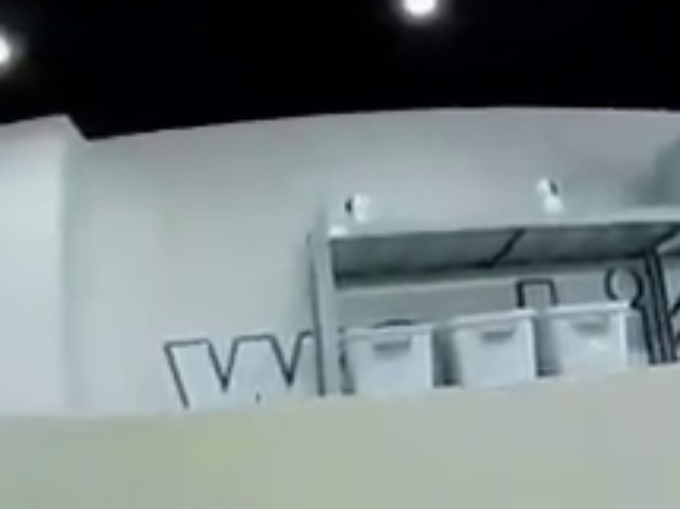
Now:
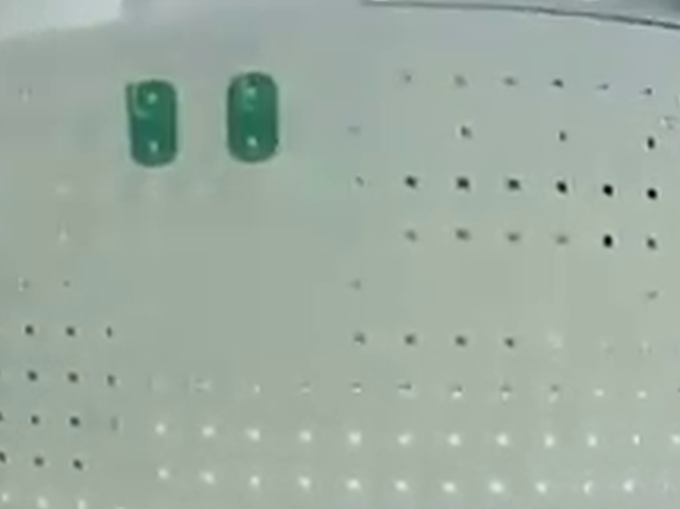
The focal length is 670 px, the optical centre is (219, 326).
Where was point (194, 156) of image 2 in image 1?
out of view
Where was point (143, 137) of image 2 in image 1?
out of view
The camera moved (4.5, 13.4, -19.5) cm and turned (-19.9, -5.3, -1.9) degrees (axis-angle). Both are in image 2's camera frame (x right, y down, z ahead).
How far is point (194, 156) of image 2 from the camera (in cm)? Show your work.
In image 1: out of view, so can't triangulate
Depth by eye ≈ 33.2 cm
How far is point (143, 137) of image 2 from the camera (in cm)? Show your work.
In image 1: out of view, so can't triangulate
Depth by eye ≈ 33.6 cm
